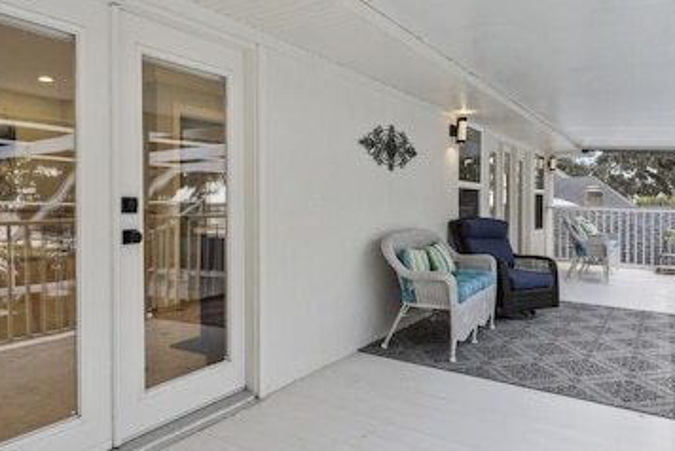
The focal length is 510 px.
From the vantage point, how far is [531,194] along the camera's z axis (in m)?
8.49

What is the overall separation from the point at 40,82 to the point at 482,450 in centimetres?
255

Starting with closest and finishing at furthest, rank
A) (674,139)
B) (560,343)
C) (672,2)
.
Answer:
(672,2) < (560,343) < (674,139)

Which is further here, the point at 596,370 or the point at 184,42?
the point at 596,370

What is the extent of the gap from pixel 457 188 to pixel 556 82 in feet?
5.67

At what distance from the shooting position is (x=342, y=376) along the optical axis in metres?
3.45

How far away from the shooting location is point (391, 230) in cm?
447

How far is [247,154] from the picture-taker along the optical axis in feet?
9.98

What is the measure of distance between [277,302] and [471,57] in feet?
7.34

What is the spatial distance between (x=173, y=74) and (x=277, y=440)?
193 cm

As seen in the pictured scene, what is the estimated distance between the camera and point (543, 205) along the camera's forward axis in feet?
31.4

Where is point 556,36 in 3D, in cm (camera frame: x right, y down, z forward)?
(140, -121, 314)

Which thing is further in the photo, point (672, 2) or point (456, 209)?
point (456, 209)

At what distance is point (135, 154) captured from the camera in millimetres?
2443

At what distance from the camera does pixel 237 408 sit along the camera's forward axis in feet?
9.47

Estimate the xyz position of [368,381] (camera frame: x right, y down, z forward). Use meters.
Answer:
(0.21, 1.01, 3.34)

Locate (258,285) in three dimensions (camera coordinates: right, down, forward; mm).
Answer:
(-461, 348, 3041)

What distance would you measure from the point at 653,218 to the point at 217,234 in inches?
355

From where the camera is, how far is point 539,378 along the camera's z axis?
3341 mm

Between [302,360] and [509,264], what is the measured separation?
281 cm

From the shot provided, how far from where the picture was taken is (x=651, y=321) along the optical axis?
486 centimetres

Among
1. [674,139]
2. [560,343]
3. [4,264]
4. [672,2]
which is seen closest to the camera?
[4,264]

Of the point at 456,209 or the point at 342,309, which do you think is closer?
the point at 342,309
